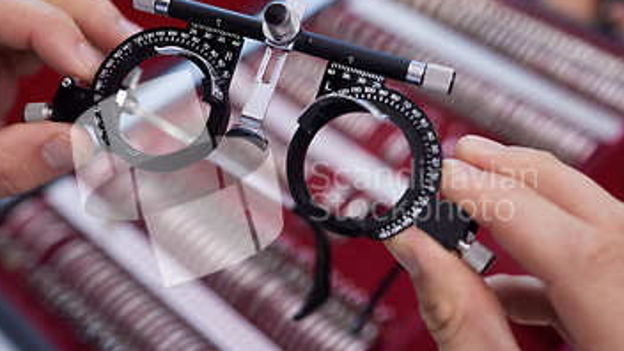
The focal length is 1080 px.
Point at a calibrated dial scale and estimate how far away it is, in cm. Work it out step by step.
Location: (387, 110)
Endpoints: (334, 62), (399, 231)
Span in the image = √((399 - 334)² + (231 - 62)²) = 181 px
Actual span ≈ 5.5 cm
Depth = focal length · actual span / span in the image = 1080 · 5.5 / 181 = 32.8 cm
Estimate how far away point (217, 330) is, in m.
0.478
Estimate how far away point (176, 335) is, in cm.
47.4
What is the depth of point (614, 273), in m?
0.310
